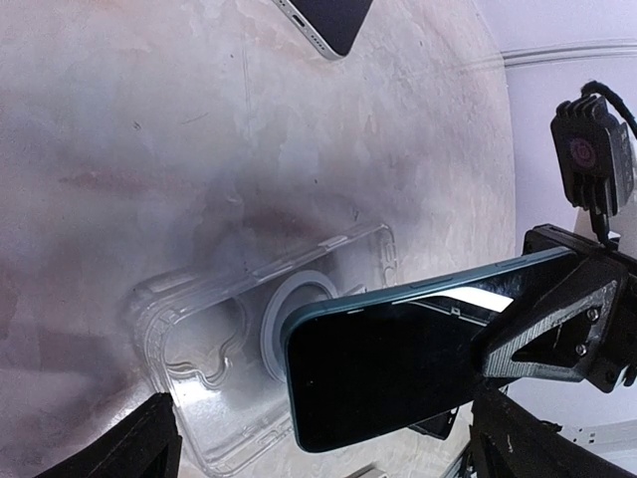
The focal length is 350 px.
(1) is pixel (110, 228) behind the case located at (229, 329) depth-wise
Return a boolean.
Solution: false
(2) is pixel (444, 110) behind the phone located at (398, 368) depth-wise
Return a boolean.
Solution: true
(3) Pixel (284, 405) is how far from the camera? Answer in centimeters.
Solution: approximately 15.5 cm
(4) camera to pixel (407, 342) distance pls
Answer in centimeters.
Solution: approximately 11.9 cm
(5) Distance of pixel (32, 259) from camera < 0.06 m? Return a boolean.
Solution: false
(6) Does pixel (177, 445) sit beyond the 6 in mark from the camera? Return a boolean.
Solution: false
